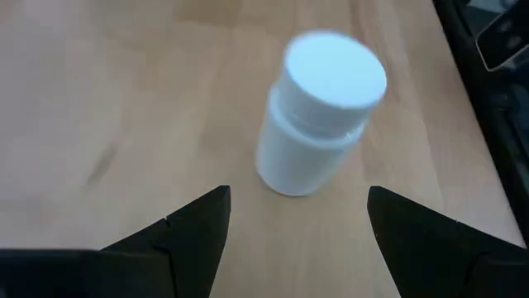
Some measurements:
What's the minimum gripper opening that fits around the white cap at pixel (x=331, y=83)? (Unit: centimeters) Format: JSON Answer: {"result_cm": 3.2}
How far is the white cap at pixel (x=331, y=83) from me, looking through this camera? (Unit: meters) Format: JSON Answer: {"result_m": 0.087}
